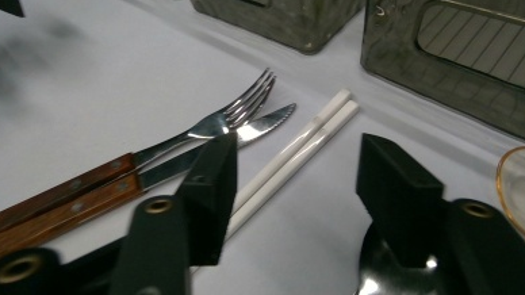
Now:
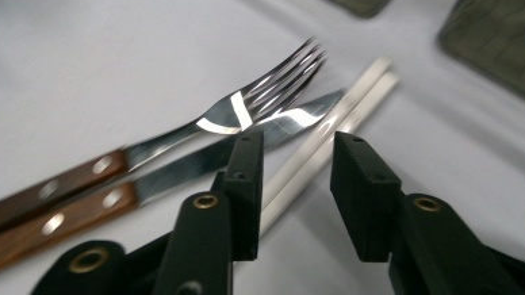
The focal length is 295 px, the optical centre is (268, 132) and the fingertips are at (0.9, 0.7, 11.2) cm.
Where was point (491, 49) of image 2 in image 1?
[393, 64]
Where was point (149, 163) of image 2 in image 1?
[151, 163]
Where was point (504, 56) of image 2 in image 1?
[404, 69]
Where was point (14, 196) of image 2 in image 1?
[48, 191]
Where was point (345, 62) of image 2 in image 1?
[300, 86]
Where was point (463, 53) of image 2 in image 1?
[378, 70]
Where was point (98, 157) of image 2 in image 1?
[112, 160]
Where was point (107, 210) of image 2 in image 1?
[116, 196]
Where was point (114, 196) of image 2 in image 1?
[121, 187]
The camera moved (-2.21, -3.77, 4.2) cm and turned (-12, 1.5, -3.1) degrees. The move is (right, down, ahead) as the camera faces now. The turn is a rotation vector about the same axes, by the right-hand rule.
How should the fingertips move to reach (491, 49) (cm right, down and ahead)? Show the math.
In image 1: (393, 64)
Lens distortion: small
With the camera's turn undone = (393, 64) rotated by (12, -1.5, 3.1) degrees = (398, 3)
Disparity in x = 398 - 491 = -93 px
Pixels from centre = 398 - 268 = 130 px
Depth = (focal length * move right - pixels from centre * move ahead) / disparity = (295 * (-2.21) - 130 * 4.2) / (-93) = (-651.95 - 546) / (-93) = -1197.95 / (-93) = 12.9 cm
Right of the camera ~ 9.9 cm
Down from the camera ~ -3.7 cm
From the fingertips = (right, down, depth) - fingertips = (9.9, -3.7, 12.9) - (0.9, 0.7, 11.2) = (9.0, -4.4, 1.7) cm
Would the fingertips close on that exact spot? no
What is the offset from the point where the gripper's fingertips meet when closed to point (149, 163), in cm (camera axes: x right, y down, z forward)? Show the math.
In image 1: (151, 163)
Lens distortion: small
With the camera's turn undone = (151, 163) rotated by (12, -1.5, 3.1) degrees = (142, 94)
Disparity in y = 94 - 163 = -69 px
Pixels from centre = 94 - 132 = -38 px
Depth = (focal length * move down - pixels from centre * move ahead) / disparity = (295 * (-3.77) - (-38) * 4.2) / (-69) = (-1112.15 - (-159.6)) / (-69) = -952.55 / (-69) = 13.8 cm
Right of the camera = (x - centre x) * depth / focal length = (149 - 268) * 13.8 / 295 = -5.6 cm
Down from the camera = (y - centre y) * depth / focal length = (163 - 132) * 13.8 / 295 = 1.5 cm
From the fingertips = (right, down, depth) - fingertips = (-5.6, 1.5, 13.8) - (0.9, 0.7, 11.2) = (-6.5, 0.8, 2.6) cm
Would the fingertips close on that exact spot? no
